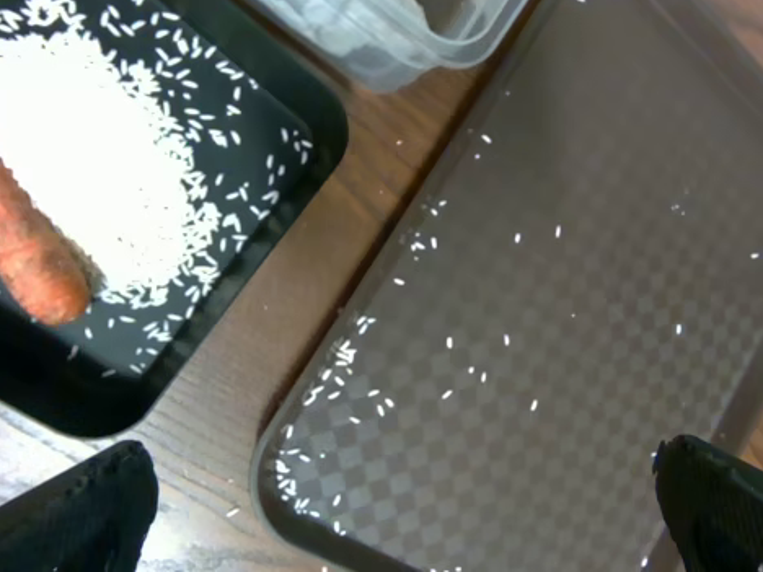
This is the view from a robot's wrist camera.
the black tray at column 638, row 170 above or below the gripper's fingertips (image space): Above
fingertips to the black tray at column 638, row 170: 312 mm
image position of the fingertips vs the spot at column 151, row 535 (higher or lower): Higher
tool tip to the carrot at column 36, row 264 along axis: 128 mm
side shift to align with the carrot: Left by 152 mm
